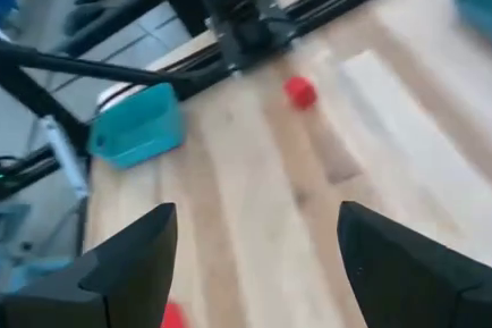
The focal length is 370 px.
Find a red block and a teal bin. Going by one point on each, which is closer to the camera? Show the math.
Red block: pixel (300, 92), depth ≈ 48.9 cm
Teal bin: pixel (140, 127), depth ≈ 67.5 cm
Compare the depths: 48.9 < 67.5
Closer to the camera: red block
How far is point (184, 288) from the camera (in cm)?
43.1
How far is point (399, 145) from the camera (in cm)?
40.6
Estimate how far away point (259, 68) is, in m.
0.610
